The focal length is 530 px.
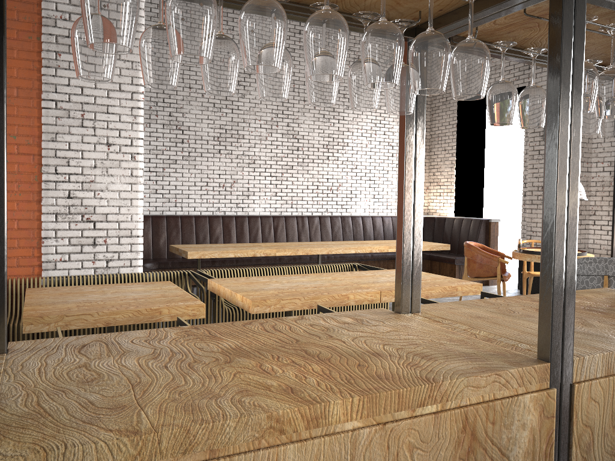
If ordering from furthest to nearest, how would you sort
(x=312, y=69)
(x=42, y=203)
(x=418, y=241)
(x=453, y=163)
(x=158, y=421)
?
1. (x=453, y=163)
2. (x=42, y=203)
3. (x=418, y=241)
4. (x=312, y=69)
5. (x=158, y=421)

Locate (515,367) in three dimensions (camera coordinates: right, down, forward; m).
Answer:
(0.47, 0.34, 1.21)

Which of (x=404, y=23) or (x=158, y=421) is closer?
(x=158, y=421)

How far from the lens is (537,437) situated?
1235 millimetres

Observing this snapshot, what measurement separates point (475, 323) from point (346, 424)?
0.78m

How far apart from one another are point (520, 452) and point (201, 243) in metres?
7.33

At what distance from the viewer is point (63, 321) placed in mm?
2931

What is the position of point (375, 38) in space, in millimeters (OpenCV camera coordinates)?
(151, -400, 1178)

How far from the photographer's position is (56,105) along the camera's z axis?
4535mm

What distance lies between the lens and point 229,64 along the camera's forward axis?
51.5 inches

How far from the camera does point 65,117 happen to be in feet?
15.0

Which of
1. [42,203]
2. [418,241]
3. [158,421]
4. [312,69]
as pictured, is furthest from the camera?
[42,203]

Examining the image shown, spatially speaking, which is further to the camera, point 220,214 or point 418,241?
point 220,214

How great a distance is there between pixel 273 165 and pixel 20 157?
5207 mm

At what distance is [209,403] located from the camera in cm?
97

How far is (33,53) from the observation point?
4.46 m

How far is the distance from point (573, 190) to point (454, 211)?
33.9 feet

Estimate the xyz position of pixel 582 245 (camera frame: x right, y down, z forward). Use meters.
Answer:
(3.96, 0.37, 7.66)

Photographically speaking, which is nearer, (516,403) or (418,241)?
(516,403)

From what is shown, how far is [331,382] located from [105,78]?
0.86 m

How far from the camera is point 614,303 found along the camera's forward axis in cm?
203

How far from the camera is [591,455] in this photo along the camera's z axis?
52.2 inches

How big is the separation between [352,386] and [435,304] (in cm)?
96
